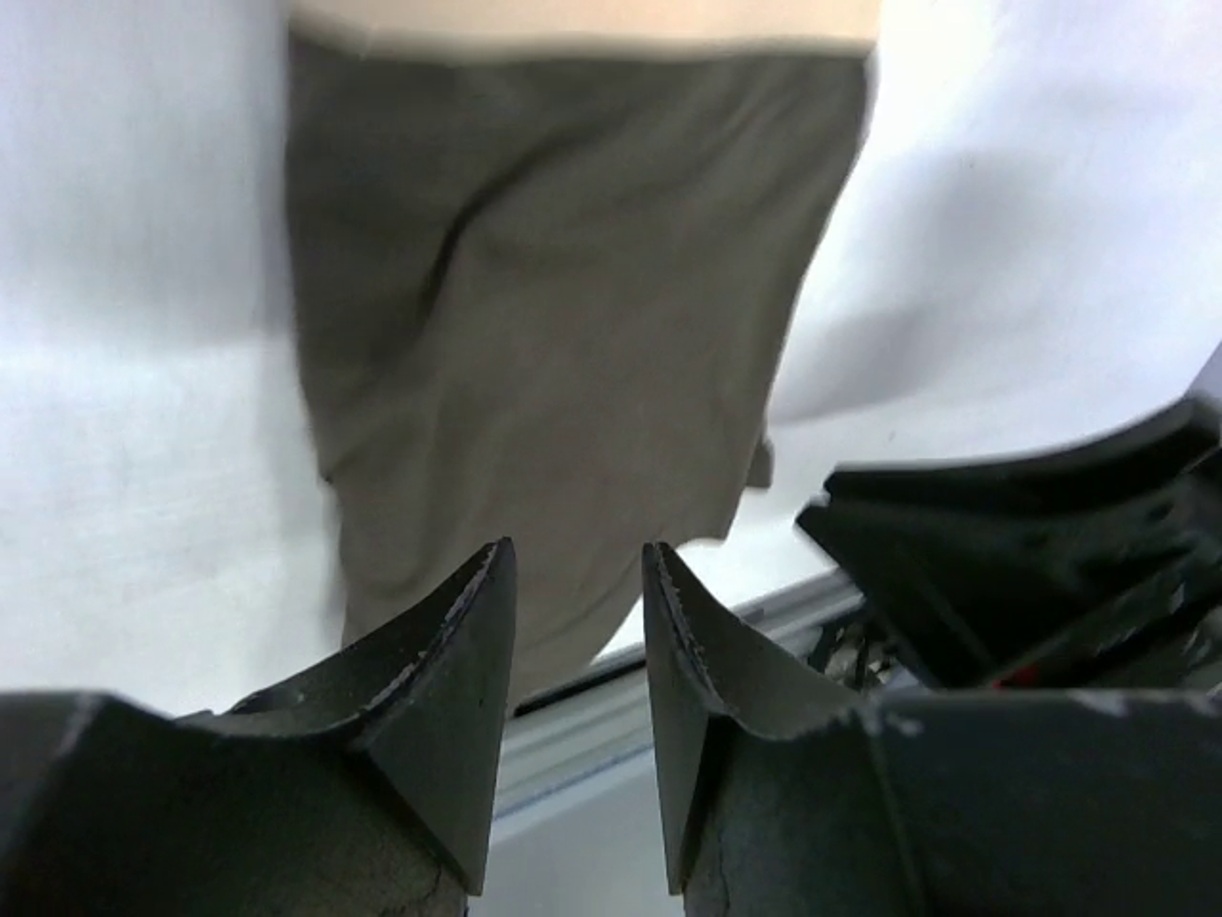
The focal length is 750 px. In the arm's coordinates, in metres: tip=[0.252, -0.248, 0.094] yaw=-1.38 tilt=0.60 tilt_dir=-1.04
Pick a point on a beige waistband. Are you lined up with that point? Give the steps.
Beige waistband: at (663, 37)
Going straight down, the gripper lands at: (440, 378)
Gap right in the picture: about 0.068 m
Gap up in the picture: about 0.073 m
Picture right, in the arm's axes = (cos(yaw), sin(yaw)) = (cos(-1.38), sin(-1.38)) = (0.190, -0.982)
Picture up, in the arm's axes = (-sin(yaw), cos(yaw)) = (0.982, 0.190)
Move = gap right * picture right + gap up * picture up = 0.068 * (0.190, -0.982) + 0.073 * (0.982, 0.190) = (0.085, -0.053) m
New position = tip + move = (0.252, -0.248) + (0.085, -0.053) = (0.337, -0.301) m
Length of the move = sqrt(0.085^2 + (-0.053)^2) = 0.100 m
Lined up (within 0.02 m)? 0.100 >= 0.02, so no
